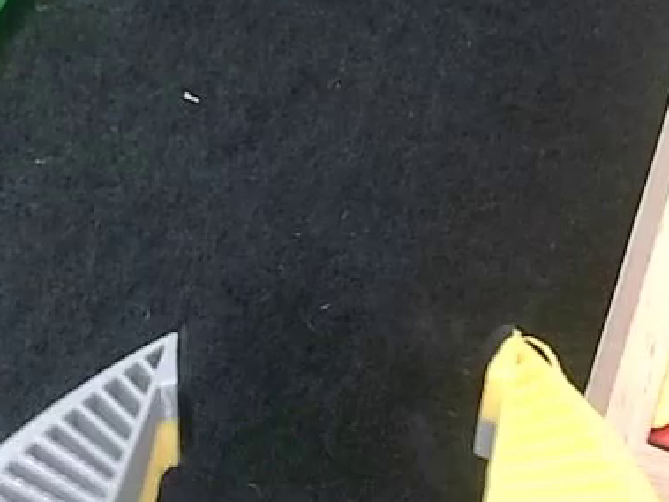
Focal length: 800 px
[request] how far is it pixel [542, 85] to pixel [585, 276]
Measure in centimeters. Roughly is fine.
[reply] Around 4 centimetres, point to point.
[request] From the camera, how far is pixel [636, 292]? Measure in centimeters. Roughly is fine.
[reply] I'd say 17 centimetres.
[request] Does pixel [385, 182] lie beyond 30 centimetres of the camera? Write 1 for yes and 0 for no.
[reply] 0
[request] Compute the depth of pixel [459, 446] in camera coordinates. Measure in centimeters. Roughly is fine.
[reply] The depth is 16 centimetres.
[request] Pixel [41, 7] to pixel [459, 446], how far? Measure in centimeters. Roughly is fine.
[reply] Around 12 centimetres, point to point.
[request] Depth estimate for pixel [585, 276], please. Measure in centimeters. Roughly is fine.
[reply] Looks like 17 centimetres.
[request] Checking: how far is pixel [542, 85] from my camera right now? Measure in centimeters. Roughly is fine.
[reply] Roughly 17 centimetres.
